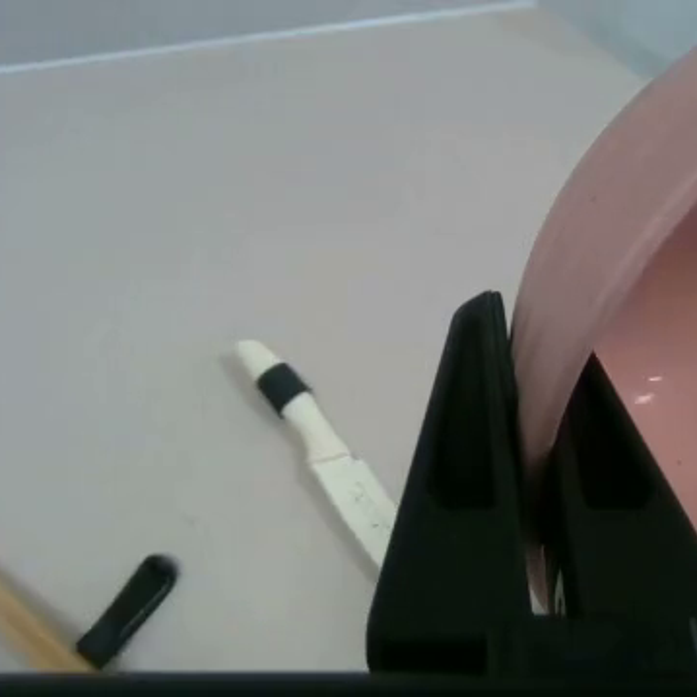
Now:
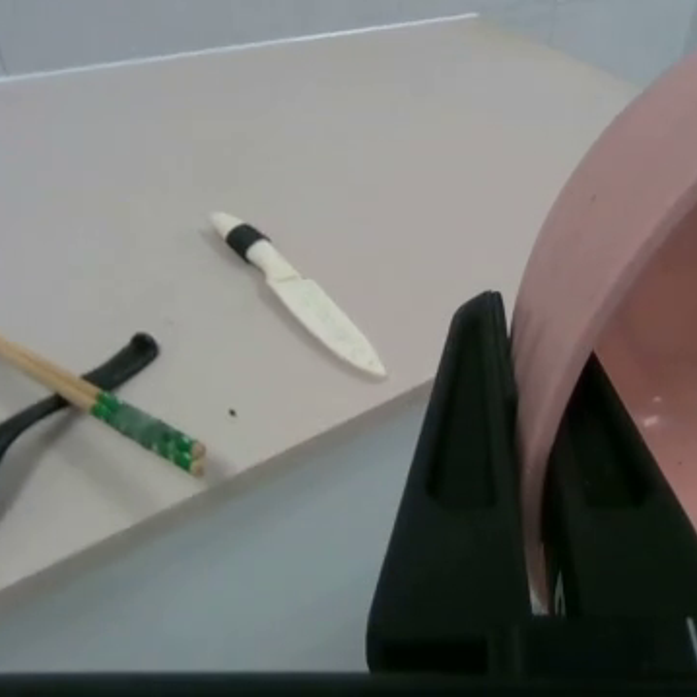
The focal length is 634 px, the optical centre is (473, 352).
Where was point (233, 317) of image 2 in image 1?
[267, 514]
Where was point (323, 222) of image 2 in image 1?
[369, 347]
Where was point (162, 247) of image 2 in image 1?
[175, 382]
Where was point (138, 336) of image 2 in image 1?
[151, 561]
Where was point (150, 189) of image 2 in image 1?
[159, 275]
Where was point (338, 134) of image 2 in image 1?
[382, 192]
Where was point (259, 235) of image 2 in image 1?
[300, 386]
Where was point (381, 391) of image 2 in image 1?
hidden
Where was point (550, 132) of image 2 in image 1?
hidden
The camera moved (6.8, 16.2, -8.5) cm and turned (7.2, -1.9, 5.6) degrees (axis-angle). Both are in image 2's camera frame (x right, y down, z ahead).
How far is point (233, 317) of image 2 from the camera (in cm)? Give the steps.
In image 1: (267, 514)
Lens distortion: small
Without the rotation = (267, 514) rotated by (-7.2, 1.9, -5.6) degrees = (303, 619)
Shift in y = 619 − 317 = 302 px
Pixels from centre = 619 − 352 = 267 px
Depth = (focal length × move down − pixels from centre × move ahead) / shift = (634 × 16.2 − 267 × (-8.5)) / 302 = (10270.8 − (-2269.5)) / 302 = 12540.3 / 302 = 41.5 cm
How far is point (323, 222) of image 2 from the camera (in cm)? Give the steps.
In image 1: (369, 347)
Lens distortion: small
Without the rotation = (369, 347) rotated by (-7.2, 1.9, -5.6) degrees = (394, 436)
Shift in y = 436 − 222 = 214 px
Pixels from centre = 436 − 352 = 84 px
Depth = (focal length × move down − pixels from centre × move ahead) / shift = (634 × 16.2 − 84 × (-8.5)) / 214 = (10270.8 − (-714)) / 214 = 10984.8 / 214 = 51.3 cm
